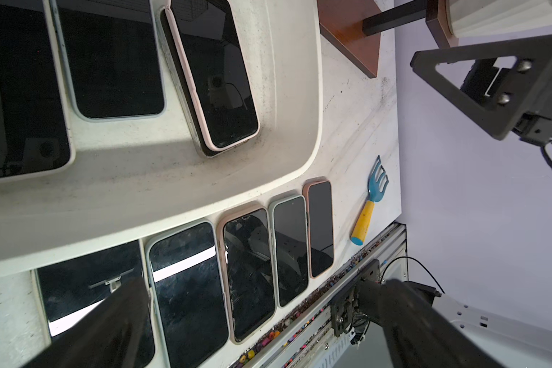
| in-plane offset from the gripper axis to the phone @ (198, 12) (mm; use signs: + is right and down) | (-73, -99) |
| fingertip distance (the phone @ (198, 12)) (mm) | 267 |
